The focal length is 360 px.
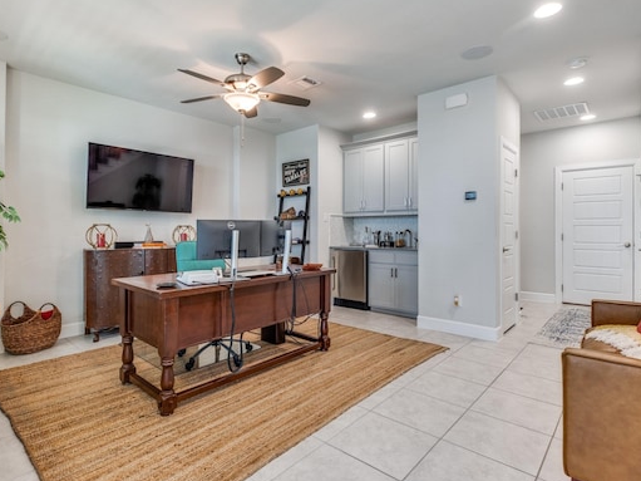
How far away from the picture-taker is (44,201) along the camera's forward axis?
360cm

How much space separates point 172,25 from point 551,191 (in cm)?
574

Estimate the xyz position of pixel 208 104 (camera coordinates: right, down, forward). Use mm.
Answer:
(-1422, -1721, 4450)

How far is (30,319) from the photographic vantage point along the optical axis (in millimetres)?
3234

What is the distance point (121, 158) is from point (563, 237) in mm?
6314

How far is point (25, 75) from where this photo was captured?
344 centimetres

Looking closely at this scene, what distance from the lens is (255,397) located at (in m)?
2.46

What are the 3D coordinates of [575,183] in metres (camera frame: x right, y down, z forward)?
(3.82, -0.86, 5.61)

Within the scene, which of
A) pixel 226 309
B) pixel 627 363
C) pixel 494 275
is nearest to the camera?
pixel 627 363

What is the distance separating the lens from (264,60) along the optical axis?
3283 millimetres

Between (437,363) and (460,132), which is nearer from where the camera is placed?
(437,363)

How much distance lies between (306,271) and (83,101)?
318cm

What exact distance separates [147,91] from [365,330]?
3689 mm

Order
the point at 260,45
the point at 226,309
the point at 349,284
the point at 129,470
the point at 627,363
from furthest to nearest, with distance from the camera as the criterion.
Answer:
1. the point at 349,284
2. the point at 260,45
3. the point at 226,309
4. the point at 129,470
5. the point at 627,363

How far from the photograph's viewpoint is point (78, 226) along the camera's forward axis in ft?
12.6

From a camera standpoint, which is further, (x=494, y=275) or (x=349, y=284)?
(x=349, y=284)

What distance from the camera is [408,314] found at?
4899 mm

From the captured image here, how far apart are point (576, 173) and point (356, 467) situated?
569cm

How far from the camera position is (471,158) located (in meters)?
3.96

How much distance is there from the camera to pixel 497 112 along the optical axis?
381 cm

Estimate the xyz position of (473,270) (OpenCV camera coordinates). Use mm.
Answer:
(1639, 320, 3969)

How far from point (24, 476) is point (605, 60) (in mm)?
5292
